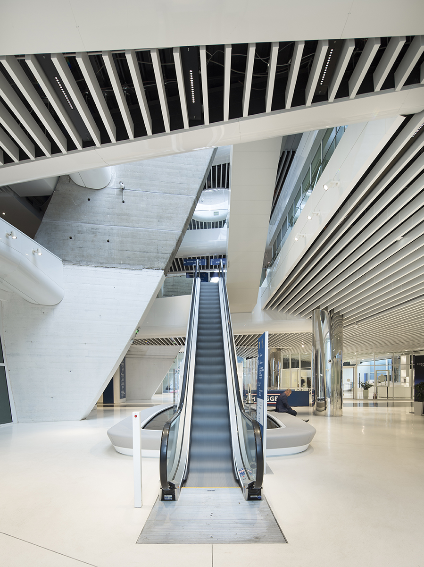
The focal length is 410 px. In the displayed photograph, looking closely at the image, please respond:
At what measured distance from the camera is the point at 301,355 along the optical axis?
3672 centimetres

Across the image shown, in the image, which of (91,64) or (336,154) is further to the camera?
(336,154)

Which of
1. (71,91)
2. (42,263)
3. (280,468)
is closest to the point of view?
(71,91)

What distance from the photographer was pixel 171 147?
475cm

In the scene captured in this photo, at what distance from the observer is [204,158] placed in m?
14.5

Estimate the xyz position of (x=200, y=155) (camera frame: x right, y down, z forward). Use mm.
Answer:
(-422, -4597, 14609)

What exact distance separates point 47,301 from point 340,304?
9398mm

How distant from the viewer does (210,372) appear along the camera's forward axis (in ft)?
28.1

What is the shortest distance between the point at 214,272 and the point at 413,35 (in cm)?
2113

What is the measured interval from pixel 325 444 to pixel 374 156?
600cm

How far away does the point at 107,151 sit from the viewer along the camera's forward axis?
15.7ft

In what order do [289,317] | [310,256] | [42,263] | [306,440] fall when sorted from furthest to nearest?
[289,317]
[42,263]
[310,256]
[306,440]

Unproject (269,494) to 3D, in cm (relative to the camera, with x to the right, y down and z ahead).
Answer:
(69, 253, 490)

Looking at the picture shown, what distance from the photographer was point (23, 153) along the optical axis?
16.4 ft

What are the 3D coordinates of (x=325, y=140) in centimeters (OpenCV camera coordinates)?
(213, -269, 768)

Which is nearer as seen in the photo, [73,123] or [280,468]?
[73,123]

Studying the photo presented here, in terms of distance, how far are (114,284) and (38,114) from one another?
9.25 m

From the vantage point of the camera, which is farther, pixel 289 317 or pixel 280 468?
pixel 289 317

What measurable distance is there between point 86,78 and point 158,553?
4.11 meters

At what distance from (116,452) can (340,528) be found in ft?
15.8

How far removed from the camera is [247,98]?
4.10m

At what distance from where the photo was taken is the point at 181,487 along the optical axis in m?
5.09

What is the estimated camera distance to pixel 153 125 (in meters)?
4.62
